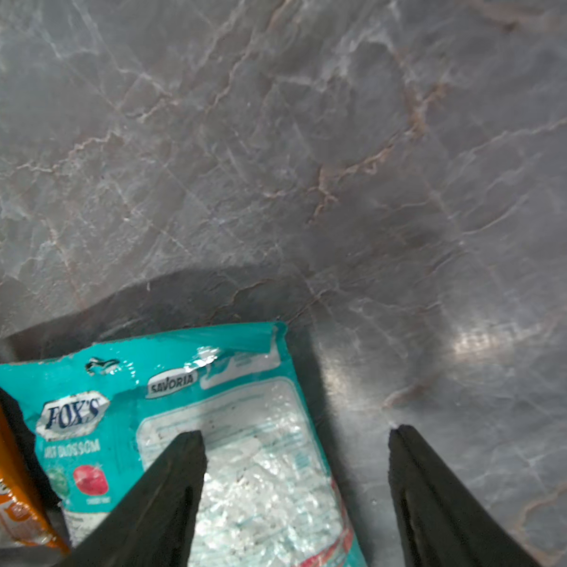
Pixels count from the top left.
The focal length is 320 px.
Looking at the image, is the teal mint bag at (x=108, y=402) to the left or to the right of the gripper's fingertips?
left
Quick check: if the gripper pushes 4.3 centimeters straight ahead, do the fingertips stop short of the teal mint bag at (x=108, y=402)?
no
